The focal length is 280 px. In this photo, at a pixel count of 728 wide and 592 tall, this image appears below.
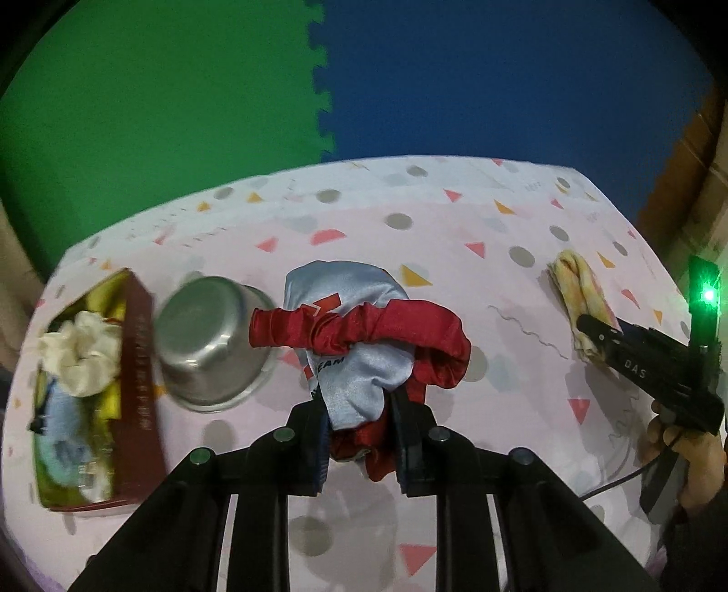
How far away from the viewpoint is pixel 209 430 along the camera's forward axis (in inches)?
7.00

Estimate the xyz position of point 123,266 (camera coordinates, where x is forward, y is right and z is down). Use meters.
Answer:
(0.295, -0.347, -0.062)

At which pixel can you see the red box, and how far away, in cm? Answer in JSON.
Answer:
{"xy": [137, 392], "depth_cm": 16.6}

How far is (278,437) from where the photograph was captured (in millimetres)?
77

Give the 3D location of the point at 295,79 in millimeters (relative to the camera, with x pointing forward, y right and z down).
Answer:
(292, -95, -327)

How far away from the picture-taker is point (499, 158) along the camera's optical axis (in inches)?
16.68

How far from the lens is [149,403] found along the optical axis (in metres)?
0.18

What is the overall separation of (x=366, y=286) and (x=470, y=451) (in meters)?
0.09

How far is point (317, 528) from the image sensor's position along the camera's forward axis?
13.8 centimetres

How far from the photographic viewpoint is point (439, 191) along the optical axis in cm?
34.5

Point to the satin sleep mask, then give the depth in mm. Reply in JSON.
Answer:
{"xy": [355, 333], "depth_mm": 114}

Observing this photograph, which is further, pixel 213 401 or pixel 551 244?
pixel 551 244

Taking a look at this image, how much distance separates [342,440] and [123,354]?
0.20 m

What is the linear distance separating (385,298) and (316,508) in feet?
0.46

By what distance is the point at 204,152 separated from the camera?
342mm

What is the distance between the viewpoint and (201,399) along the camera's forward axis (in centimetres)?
18.5

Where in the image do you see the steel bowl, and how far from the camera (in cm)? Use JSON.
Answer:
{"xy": [209, 346], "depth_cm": 17.7}

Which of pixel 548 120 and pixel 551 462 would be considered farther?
pixel 548 120

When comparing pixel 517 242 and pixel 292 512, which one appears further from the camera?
pixel 517 242

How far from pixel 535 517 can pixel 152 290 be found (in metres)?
0.37
